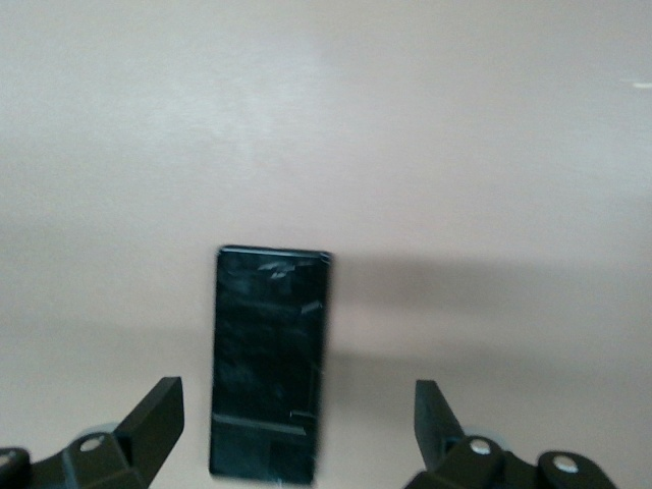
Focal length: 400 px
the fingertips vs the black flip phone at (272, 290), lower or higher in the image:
lower
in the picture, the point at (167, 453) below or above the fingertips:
below
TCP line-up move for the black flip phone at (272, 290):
left 2.3 cm / up 2.3 cm
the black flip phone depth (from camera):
24.4 cm
